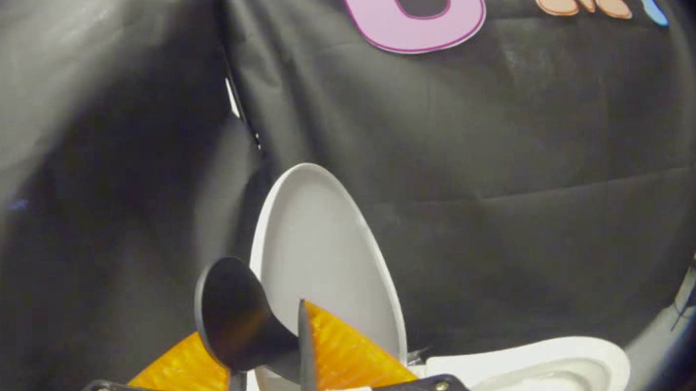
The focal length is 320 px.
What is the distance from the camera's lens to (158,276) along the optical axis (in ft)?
1.171

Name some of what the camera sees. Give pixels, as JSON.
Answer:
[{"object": "dark funnel-shaped knob", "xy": [236, 311]}]

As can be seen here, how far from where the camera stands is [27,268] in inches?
8.00

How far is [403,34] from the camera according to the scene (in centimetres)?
56.8

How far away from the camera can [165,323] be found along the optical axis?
0.350m

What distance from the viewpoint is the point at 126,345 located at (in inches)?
11.48

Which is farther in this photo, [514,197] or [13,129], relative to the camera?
[514,197]

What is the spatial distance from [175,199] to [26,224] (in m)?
0.220

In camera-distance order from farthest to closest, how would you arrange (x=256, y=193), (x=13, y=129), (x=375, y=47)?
(x=375, y=47) > (x=256, y=193) > (x=13, y=129)

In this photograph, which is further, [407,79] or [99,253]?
[407,79]

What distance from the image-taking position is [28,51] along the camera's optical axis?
0.737ft

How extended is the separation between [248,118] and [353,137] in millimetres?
218

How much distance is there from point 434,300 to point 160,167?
63.7cm

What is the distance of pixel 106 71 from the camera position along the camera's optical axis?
0.311 meters

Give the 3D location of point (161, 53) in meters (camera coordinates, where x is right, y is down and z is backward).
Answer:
(-0.281, -0.263, -0.394)

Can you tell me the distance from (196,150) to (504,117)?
0.567 m

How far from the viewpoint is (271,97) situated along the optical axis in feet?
1.795

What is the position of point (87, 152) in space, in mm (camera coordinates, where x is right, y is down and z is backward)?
(-309, -60, -288)
